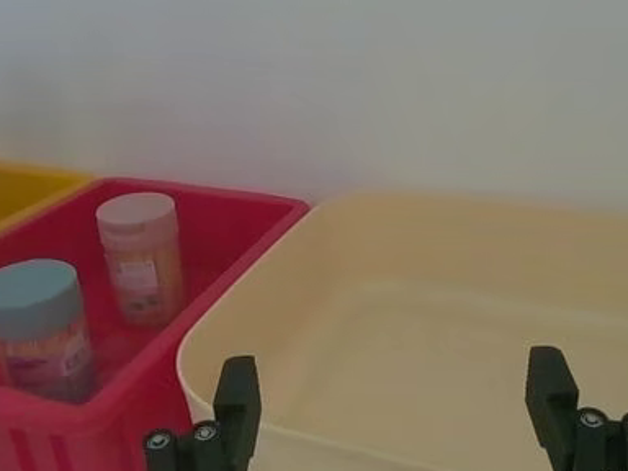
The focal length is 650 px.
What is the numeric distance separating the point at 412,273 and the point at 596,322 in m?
0.132

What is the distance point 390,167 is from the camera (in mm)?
463

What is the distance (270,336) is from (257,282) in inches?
1.47

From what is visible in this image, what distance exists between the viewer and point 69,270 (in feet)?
1.149

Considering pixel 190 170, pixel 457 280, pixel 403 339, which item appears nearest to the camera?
pixel 403 339

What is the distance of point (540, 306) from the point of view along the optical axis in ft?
1.434

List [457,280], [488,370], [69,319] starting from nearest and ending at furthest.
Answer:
[69,319] → [488,370] → [457,280]

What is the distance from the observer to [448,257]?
458 mm

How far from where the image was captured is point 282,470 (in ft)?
0.755

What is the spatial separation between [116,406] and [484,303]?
268 mm

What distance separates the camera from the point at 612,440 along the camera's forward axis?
141mm

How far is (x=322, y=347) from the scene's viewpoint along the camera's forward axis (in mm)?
416

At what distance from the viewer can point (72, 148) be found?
553 mm

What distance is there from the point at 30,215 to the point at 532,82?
0.349 metres

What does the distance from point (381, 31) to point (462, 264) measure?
0.170 meters

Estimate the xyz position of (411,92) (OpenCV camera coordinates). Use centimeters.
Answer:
(6.6, -9.7, 43.2)

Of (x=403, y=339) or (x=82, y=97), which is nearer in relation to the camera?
(x=403, y=339)

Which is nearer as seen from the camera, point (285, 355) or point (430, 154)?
point (285, 355)

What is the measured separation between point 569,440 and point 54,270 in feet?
0.937

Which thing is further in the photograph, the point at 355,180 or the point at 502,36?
the point at 355,180

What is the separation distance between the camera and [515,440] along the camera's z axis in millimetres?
340

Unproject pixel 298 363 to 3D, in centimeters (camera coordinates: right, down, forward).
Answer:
(-0.9, 7.9, 39.9)

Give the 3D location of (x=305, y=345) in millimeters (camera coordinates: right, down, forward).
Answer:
(-5, 71, 414)
